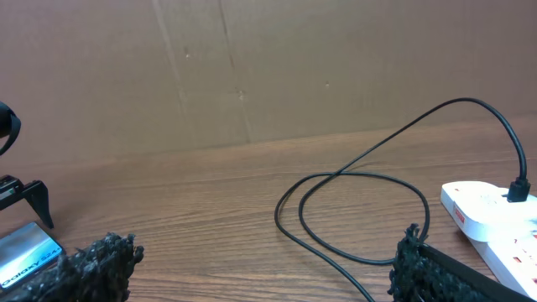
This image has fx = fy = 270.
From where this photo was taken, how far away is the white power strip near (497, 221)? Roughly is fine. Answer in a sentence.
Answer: Relative to the camera, the white power strip near (497, 221) sits at a depth of 25 cm.
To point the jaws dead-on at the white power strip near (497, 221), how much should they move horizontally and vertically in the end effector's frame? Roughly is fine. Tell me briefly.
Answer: Go 21 cm right and 9 cm down.
